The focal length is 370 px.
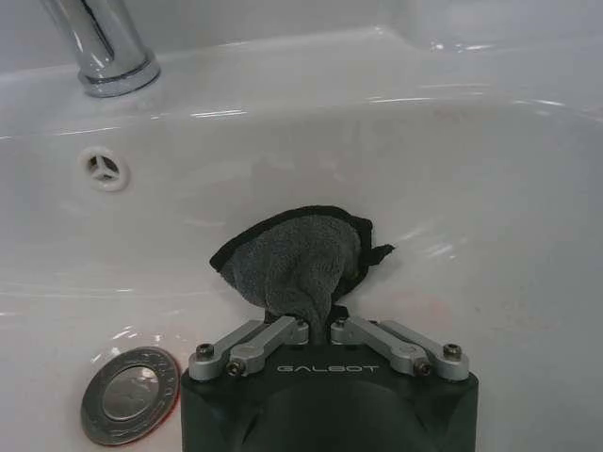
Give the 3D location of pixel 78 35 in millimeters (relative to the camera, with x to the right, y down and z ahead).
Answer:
(-125, -111, 210)

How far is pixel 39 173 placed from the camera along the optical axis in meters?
0.229

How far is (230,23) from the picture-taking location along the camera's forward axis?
0.787 feet

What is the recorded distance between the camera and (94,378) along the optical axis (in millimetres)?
231

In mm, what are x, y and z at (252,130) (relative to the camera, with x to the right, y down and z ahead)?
(-25, -56, 210)

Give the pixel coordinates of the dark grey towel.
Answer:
[297, 259]

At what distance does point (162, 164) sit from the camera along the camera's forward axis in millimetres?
223

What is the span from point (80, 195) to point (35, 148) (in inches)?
1.44

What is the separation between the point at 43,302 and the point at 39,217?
0.065m

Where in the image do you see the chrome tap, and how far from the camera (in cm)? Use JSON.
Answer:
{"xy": [105, 48], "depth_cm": 21.6}

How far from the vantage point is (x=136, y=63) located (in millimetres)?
225

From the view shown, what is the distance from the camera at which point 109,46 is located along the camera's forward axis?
0.215 m

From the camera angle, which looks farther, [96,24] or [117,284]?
[117,284]

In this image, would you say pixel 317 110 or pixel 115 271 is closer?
pixel 317 110

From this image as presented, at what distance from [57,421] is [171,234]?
12.9 cm

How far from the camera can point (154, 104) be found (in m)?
0.221

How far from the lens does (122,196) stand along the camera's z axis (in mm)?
235

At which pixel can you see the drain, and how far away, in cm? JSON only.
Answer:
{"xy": [130, 394], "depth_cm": 21.6}

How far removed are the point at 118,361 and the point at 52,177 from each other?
0.124 metres
